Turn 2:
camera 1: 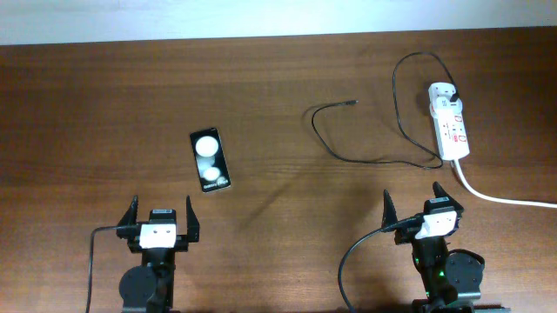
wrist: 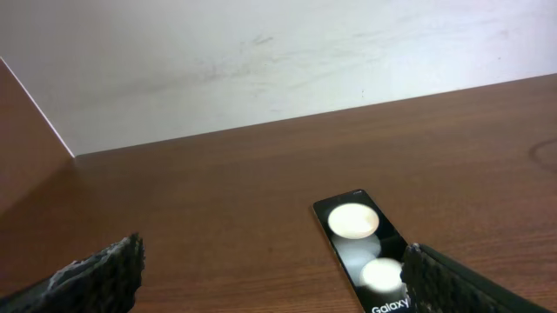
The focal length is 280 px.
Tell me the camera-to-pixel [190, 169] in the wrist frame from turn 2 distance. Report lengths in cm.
51.6 centimetres.

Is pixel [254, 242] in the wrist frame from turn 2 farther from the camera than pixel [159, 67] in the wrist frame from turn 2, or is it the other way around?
Pixel [159, 67] in the wrist frame from turn 2.

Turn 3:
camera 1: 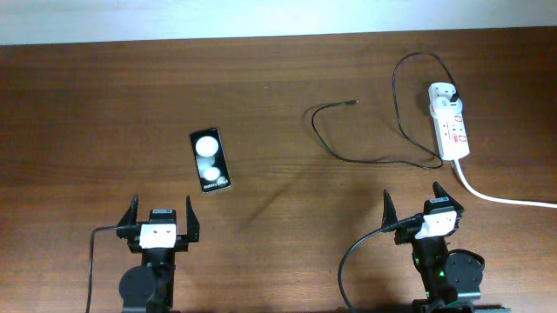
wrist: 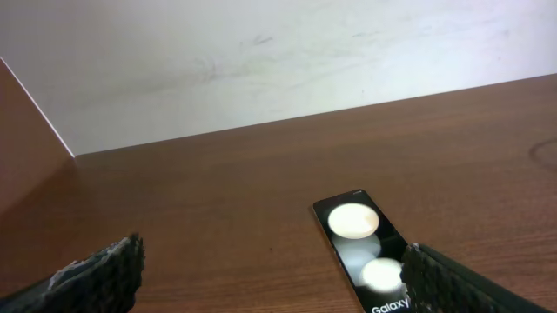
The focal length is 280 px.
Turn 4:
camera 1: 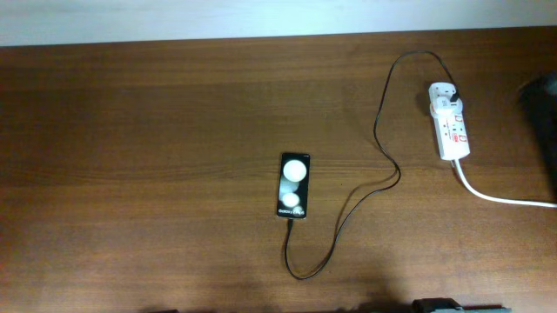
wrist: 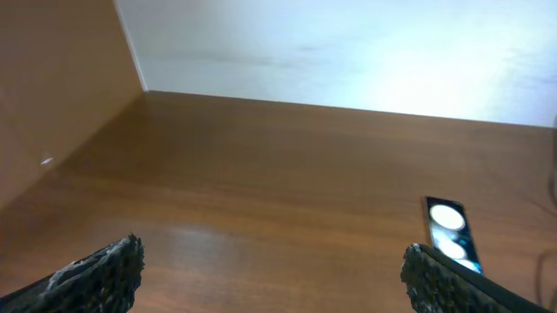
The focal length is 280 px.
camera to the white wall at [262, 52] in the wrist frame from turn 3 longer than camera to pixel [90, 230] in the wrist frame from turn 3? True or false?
True.

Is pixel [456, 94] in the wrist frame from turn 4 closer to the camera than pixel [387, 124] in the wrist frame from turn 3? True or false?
False.

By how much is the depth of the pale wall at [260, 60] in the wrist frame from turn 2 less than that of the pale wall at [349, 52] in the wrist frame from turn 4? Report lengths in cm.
20.7 centimetres.

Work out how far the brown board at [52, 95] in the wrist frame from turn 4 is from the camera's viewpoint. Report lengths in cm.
60.4 centimetres.

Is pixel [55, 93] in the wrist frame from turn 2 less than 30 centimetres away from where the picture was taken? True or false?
False.

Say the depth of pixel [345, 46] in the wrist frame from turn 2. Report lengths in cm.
54.3 centimetres.

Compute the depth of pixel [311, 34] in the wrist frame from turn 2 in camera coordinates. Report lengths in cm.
53.3 centimetres.

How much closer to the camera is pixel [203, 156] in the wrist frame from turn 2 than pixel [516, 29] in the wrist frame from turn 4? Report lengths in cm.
13.1 centimetres.

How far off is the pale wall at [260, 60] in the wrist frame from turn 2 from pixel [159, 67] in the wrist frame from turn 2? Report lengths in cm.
20.6 centimetres.

